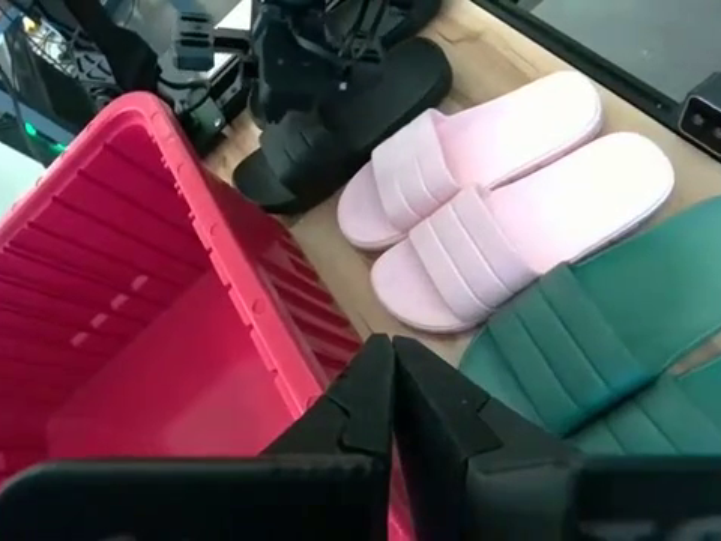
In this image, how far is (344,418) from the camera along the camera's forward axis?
0.066m

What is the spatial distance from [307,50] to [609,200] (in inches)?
10.98

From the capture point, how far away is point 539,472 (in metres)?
0.042

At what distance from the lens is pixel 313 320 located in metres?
0.334

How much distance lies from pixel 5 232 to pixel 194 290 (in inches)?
7.82

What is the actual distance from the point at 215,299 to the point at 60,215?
0.180 m

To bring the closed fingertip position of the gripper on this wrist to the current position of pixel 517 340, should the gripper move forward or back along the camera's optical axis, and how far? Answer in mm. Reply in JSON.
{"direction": "forward", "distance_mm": 241}

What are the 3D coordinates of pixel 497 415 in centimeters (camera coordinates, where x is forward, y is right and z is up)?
(6.8, 1.9, -2.0)

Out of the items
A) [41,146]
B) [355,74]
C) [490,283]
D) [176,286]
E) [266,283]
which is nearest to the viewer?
[266,283]

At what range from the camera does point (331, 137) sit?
0.490 metres

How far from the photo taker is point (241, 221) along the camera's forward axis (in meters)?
0.338

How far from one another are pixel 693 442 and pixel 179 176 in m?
0.362

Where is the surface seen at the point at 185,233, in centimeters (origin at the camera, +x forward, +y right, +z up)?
(50.1, -18.1, 3.8)

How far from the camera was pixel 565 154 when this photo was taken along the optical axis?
0.408 meters

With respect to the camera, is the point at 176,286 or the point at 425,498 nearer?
the point at 425,498

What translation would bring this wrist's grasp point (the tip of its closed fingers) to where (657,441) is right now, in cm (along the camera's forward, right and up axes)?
(18.8, 17.4, -8.5)

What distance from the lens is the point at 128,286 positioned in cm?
51.2

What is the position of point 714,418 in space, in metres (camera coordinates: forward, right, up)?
(0.295, 0.215, -0.090)

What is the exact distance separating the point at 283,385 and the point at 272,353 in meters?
0.018

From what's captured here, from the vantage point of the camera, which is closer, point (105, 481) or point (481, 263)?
point (105, 481)

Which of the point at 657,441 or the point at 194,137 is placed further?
the point at 194,137

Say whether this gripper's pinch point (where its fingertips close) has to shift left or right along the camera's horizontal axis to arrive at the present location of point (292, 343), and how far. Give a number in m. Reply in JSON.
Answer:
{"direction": "left", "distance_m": 0.043}

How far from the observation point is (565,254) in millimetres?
369

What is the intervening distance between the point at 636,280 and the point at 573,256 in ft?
0.148

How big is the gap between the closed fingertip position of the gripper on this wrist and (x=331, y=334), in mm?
253

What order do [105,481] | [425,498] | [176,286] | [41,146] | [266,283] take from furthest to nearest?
[41,146] > [176,286] > [266,283] > [425,498] > [105,481]

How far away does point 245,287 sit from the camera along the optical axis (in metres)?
0.271
